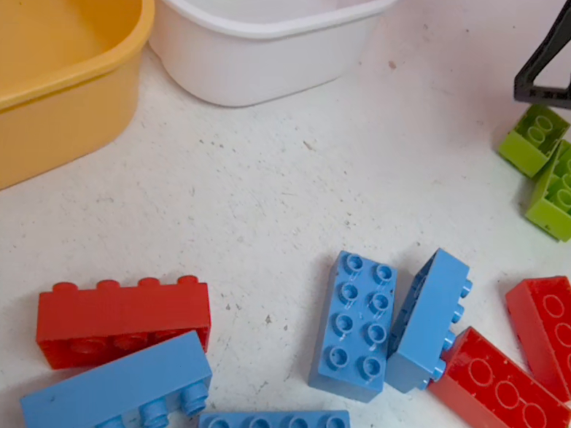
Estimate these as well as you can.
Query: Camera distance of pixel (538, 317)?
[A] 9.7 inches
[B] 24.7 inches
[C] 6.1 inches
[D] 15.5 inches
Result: [A] 9.7 inches
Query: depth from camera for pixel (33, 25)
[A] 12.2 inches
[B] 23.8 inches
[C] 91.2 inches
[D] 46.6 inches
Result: [A] 12.2 inches
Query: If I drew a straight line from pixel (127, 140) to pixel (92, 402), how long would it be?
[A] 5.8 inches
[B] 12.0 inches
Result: [A] 5.8 inches
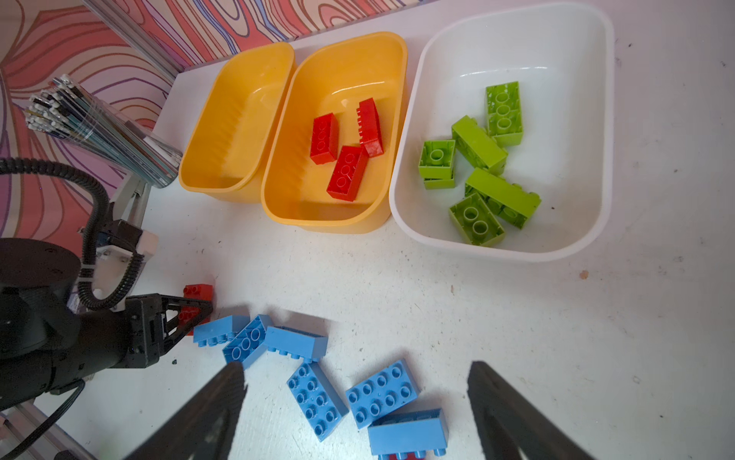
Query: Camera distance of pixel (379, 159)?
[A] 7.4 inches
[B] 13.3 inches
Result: [B] 13.3 inches
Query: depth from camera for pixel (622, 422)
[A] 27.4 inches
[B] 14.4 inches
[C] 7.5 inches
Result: [C] 7.5 inches
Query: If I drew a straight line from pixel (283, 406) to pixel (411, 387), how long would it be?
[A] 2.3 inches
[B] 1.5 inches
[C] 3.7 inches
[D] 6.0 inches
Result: [D] 6.0 inches
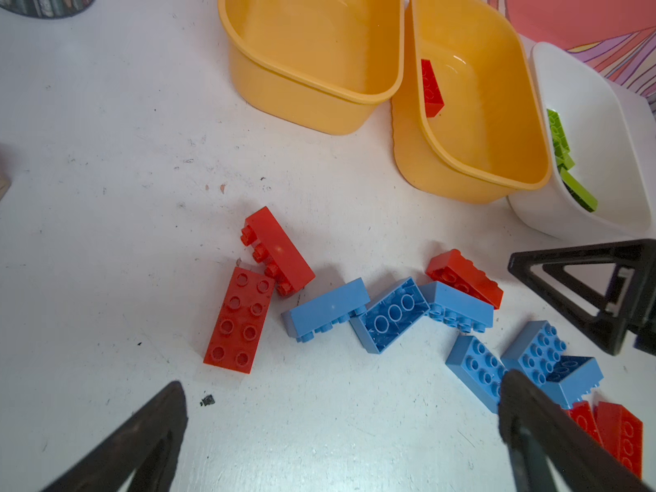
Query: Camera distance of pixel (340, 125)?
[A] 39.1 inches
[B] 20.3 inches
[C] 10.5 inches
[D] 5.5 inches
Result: [C] 10.5 inches
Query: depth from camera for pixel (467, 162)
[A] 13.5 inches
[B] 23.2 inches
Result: [A] 13.5 inches
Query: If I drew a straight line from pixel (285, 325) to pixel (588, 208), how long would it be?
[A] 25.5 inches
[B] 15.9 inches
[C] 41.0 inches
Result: [B] 15.9 inches
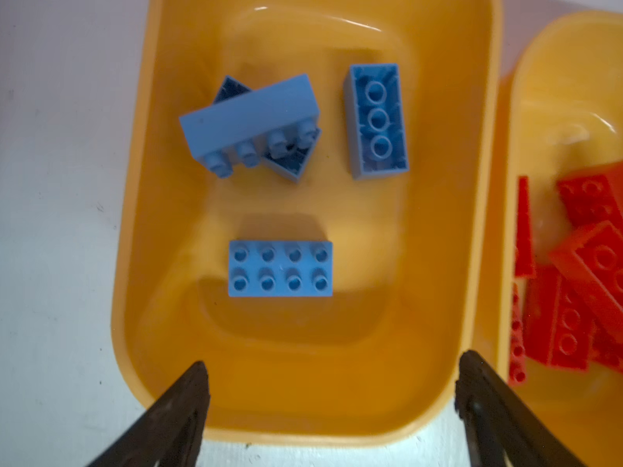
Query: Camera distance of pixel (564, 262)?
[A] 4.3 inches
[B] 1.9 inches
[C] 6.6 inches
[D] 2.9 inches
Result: [C] 6.6 inches
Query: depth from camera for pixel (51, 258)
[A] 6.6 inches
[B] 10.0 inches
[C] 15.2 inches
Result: [A] 6.6 inches
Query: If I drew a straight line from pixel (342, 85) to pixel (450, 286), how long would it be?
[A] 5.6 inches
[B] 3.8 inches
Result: [A] 5.6 inches
